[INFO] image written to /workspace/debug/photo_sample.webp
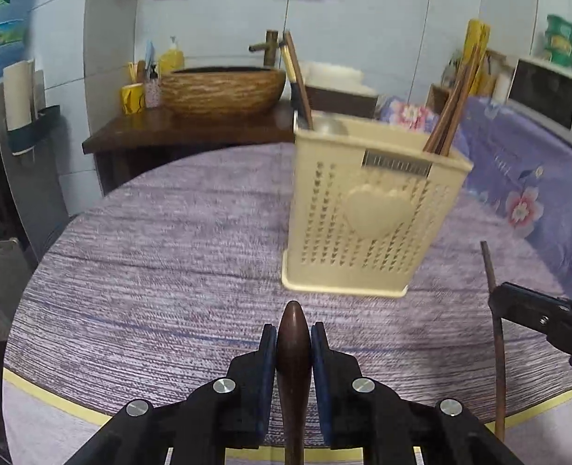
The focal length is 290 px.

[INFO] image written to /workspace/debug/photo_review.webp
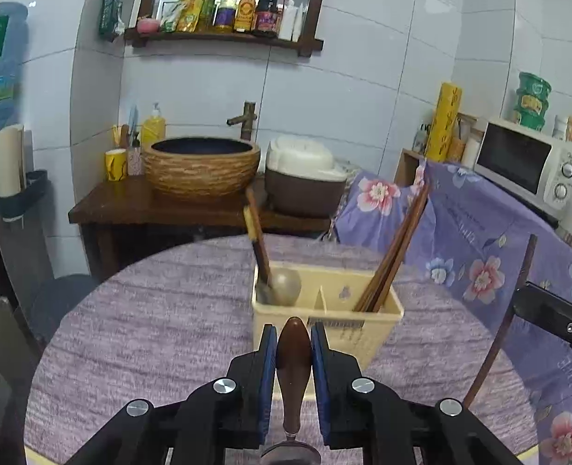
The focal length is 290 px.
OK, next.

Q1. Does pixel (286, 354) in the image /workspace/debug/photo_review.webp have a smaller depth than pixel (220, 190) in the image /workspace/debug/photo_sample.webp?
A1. Yes.

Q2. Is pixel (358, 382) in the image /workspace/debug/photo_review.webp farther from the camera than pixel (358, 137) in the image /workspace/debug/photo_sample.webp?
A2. No.

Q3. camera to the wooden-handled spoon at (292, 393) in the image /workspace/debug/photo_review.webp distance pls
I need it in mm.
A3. Approximately 108 millimetres.

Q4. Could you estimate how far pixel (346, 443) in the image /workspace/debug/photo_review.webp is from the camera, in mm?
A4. Approximately 61 millimetres.

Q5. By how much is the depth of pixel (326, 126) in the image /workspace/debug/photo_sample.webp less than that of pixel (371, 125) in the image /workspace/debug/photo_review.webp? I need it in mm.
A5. 944 millimetres.

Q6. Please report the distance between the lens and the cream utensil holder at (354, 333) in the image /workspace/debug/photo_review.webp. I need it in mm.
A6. Approximately 248 millimetres.

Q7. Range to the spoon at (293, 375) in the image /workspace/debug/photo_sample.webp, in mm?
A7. Approximately 105 millimetres.

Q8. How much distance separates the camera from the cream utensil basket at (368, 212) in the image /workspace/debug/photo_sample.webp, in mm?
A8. Approximately 214 millimetres.

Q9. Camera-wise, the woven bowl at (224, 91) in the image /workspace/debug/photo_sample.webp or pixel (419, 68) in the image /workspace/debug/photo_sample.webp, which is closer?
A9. The woven bowl at (224, 91) in the image /workspace/debug/photo_sample.webp.

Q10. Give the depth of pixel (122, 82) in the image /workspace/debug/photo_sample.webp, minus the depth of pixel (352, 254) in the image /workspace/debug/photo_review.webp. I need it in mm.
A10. 177 millimetres.

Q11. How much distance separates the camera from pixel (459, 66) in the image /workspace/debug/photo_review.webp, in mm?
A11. Approximately 1041 millimetres.

